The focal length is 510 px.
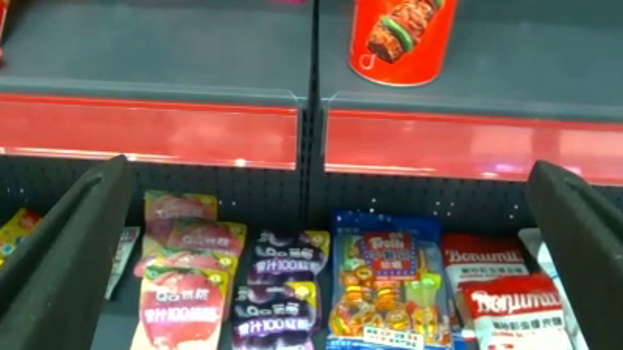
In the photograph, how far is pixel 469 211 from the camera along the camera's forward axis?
2.600 feet

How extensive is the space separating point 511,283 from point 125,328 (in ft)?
1.69

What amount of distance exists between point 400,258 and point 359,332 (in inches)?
5.22

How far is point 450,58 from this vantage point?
38.7 centimetres

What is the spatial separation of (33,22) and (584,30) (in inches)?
17.91

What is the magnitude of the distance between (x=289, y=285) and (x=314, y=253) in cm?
6.3

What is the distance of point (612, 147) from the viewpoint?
330 millimetres

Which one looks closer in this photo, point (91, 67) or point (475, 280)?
point (91, 67)

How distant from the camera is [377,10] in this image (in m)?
0.33

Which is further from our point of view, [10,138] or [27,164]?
[27,164]

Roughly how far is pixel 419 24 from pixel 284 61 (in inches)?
3.86

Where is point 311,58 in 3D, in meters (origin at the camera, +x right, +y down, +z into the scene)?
(0.000, -0.085, 0.381)

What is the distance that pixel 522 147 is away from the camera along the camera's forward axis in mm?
329

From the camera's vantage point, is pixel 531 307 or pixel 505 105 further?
pixel 531 307

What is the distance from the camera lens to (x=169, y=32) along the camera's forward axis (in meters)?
0.40

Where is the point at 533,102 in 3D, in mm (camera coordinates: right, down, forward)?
(143, -46, 336)

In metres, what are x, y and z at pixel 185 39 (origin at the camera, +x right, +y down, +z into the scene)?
(-0.096, -0.102, 0.392)

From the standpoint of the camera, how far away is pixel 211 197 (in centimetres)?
76.8

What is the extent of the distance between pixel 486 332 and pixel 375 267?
0.16m

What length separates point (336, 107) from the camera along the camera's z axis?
32.7cm

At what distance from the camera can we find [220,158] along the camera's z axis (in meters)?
0.33
